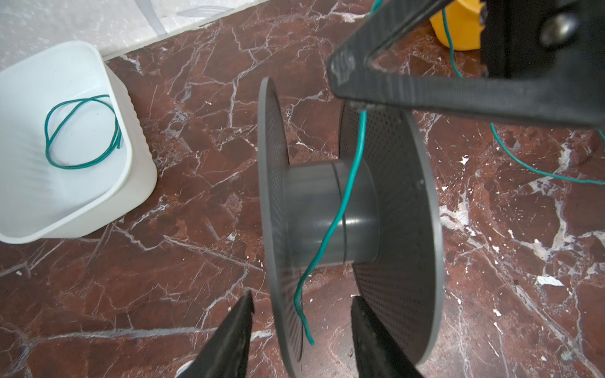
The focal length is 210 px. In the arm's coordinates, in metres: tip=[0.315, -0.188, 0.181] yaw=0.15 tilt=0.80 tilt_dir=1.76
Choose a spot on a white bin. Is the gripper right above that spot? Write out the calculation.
White bin: at (55, 202)
Spot straight below the gripper: (305, 282)
Gap right in the picture ~ -0.341 m
Gap up in the picture ~ 0.096 m
Picture right, in the arm's axes = (cos(yaw), sin(yaw)) = (cos(0.15), sin(0.15)) = (0.989, 0.149)
Picture up, in the arm's axes = (-sin(yaw), cos(yaw)) = (-0.149, 0.989)
Move = gap right * picture right + gap up * picture up = -0.341 * (0.989, 0.149) + 0.096 * (-0.149, 0.989) = (-0.352, 0.044) m
New position = tip + move = (0.315, -0.188) + (-0.352, 0.044) = (-0.037, -0.144) m
Distance to move = sqrt((-0.352)**2 + 0.044**2) = 0.355 m
Lined up (within 0.02 m)? 0.355 >= 0.02, so no
